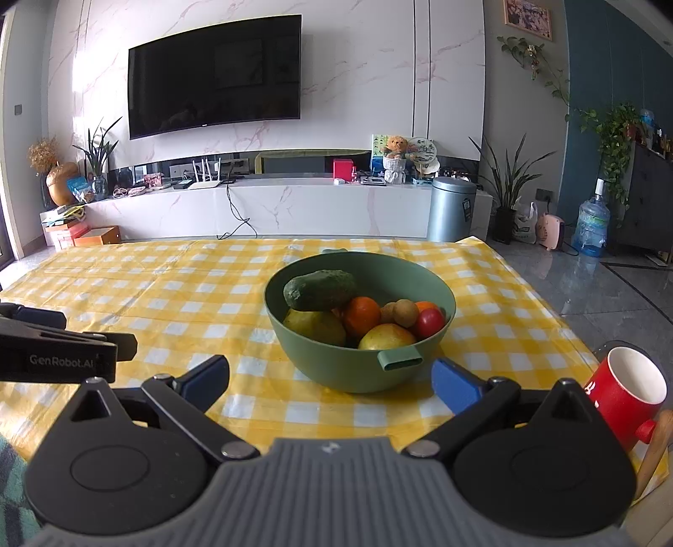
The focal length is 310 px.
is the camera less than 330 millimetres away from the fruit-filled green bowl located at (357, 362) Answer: Yes
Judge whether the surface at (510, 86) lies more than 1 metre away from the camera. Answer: Yes
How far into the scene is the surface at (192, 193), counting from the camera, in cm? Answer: 177.9
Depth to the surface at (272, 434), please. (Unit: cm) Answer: 25.9
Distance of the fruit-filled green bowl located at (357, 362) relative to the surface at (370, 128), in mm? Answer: 1918
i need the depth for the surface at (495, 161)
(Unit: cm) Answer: 177.8
